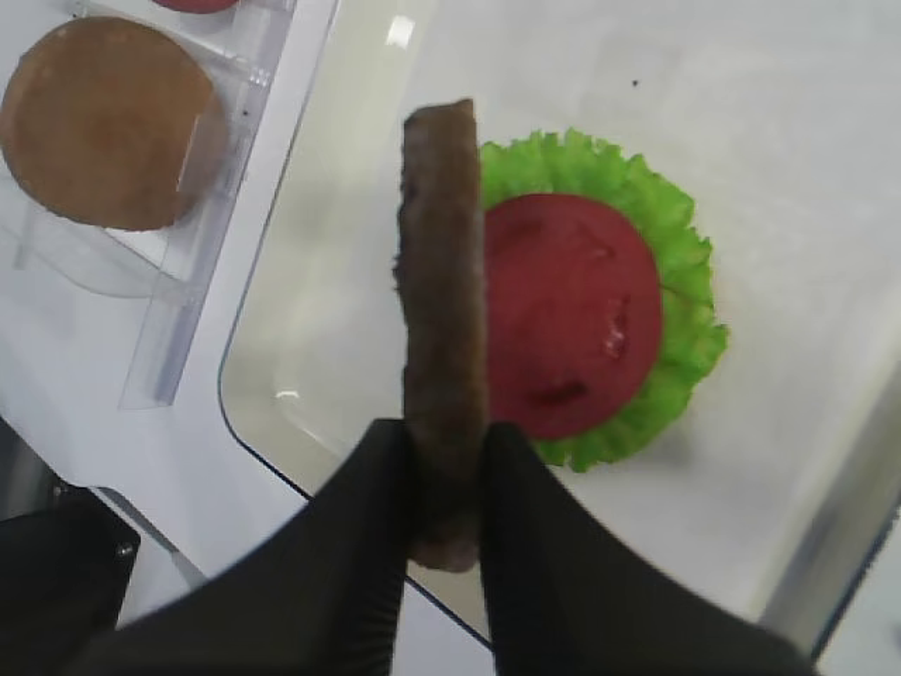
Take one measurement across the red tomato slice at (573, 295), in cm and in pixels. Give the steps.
Actual span ≈ 7.8 cm
Opposite edges: (571, 196), (577, 433)
Span in the image = √((577 − 571)² + (433 − 196)²) = 237 px
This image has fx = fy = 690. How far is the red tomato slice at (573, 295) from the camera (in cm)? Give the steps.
Distance = focal length × actual span ÷ span in the image = 690 × 7.8 ÷ 237 = 22.7 cm
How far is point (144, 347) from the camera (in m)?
0.34
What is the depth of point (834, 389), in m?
0.21
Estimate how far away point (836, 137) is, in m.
0.21
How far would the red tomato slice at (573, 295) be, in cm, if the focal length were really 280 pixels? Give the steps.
Distance = focal length × actual span ÷ span in the image = 280 × 7.8 ÷ 237 = 9.2 cm
